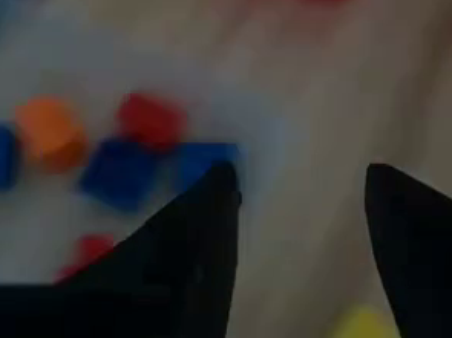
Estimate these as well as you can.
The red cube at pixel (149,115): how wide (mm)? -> My estimate is 24 mm.
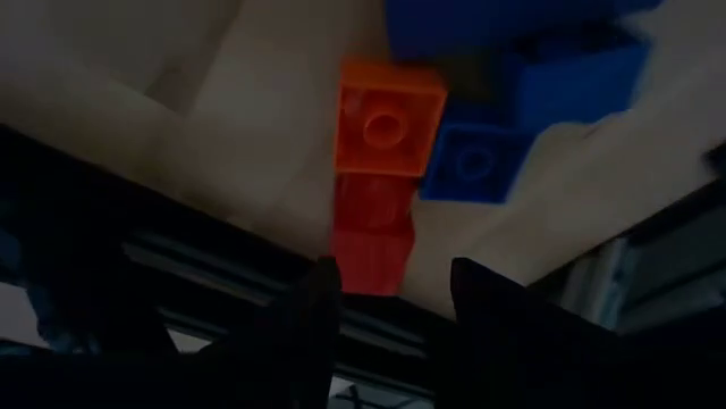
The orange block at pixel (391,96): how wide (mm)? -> My estimate is 31 mm.
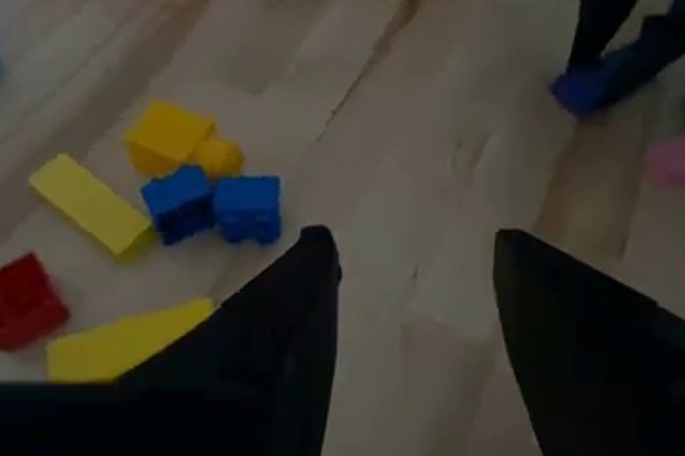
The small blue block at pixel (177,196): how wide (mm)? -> My estimate is 31 mm.
